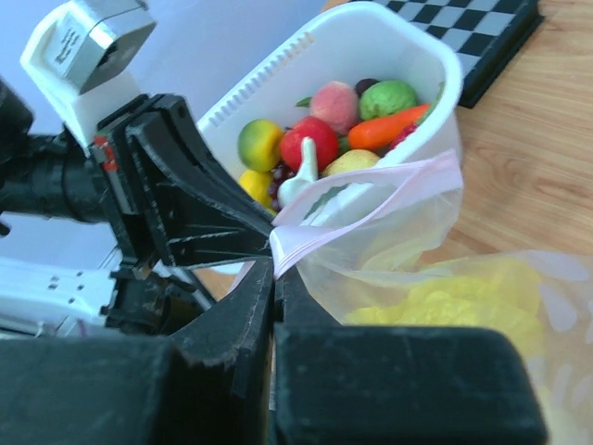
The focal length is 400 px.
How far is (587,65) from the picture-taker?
0.462 metres

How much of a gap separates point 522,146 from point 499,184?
0.177ft

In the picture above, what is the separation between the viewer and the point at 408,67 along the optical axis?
1.649 feet

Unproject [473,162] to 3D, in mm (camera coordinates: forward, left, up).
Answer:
(485, -216, 73)

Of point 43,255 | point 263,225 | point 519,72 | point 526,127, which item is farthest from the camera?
point 43,255

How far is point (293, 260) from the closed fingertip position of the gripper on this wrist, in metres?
0.021

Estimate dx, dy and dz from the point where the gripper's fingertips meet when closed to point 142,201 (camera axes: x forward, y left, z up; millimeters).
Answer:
(74, 80, 29)

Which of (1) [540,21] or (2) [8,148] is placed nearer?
(2) [8,148]

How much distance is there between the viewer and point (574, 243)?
39.0 centimetres

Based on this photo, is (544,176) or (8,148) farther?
(544,176)

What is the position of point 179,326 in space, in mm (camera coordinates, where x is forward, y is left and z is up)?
(558, 165, -147)

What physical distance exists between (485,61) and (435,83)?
0.322ft

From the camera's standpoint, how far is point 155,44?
69.3 centimetres

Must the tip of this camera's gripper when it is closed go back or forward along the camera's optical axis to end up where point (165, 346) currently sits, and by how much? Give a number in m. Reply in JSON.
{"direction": "back", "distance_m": 0.112}

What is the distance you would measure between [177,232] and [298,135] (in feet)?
0.987

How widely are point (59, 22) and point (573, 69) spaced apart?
534mm

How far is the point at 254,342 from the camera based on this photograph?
80 millimetres

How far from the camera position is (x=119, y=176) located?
8.18 inches

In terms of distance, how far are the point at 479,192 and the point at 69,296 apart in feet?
1.635

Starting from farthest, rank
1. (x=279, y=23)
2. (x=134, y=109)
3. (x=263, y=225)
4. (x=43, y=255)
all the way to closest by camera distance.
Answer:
(x=279, y=23) > (x=43, y=255) > (x=263, y=225) > (x=134, y=109)

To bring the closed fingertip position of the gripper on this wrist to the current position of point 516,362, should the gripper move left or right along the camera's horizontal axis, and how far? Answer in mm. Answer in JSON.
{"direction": "right", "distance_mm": 26}

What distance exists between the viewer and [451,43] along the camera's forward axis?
1.759 ft

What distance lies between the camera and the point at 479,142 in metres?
0.492

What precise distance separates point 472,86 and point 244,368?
21.05 inches

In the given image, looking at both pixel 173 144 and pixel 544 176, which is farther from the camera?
pixel 544 176

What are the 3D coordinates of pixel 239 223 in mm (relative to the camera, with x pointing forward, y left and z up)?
(245, 35, -1)

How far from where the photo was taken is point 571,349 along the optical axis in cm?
34.6
